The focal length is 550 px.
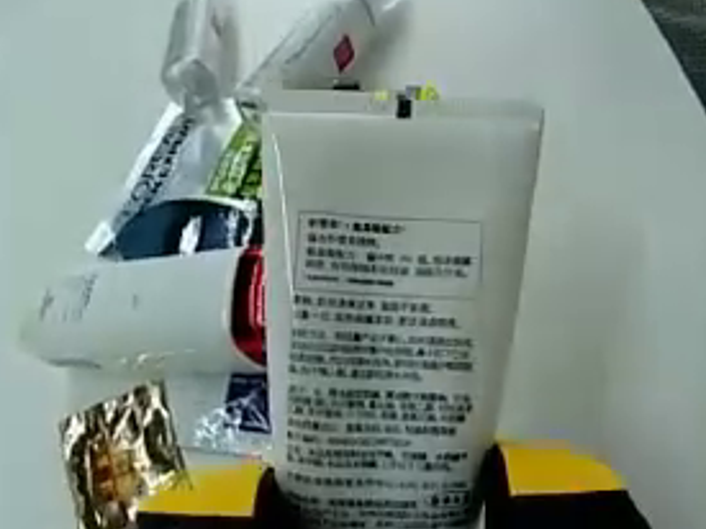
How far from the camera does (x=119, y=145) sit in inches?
11.93

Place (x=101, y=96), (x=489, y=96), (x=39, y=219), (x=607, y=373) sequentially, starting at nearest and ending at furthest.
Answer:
(x=607, y=373), (x=489, y=96), (x=39, y=219), (x=101, y=96)

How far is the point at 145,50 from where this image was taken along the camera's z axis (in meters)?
0.350

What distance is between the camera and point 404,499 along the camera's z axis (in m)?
0.100

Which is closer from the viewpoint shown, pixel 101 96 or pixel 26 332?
pixel 26 332

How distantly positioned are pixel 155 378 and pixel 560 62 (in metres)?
0.233

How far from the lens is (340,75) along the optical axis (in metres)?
0.254

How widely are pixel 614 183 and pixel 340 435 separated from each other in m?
0.155

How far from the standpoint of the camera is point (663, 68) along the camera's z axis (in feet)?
0.698

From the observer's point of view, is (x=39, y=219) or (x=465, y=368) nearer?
(x=465, y=368)

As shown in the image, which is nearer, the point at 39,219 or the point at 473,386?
the point at 473,386

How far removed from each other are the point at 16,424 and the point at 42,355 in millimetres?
60

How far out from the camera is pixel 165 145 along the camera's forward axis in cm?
28.3

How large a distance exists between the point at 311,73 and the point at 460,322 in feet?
0.567

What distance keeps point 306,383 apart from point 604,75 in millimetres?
202

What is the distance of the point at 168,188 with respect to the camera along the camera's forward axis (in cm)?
26.5

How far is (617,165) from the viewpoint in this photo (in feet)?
0.654

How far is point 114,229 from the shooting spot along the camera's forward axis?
0.868 ft

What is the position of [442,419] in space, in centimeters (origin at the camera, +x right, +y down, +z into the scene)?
(1.7, 3.1, 10.3)

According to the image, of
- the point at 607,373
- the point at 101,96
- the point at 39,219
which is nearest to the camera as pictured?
the point at 607,373

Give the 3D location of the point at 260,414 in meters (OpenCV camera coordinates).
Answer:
(-0.035, 0.057, 0.197)

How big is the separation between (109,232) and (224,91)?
102 mm

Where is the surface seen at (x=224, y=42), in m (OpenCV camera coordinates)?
(-0.084, -0.140, 0.320)
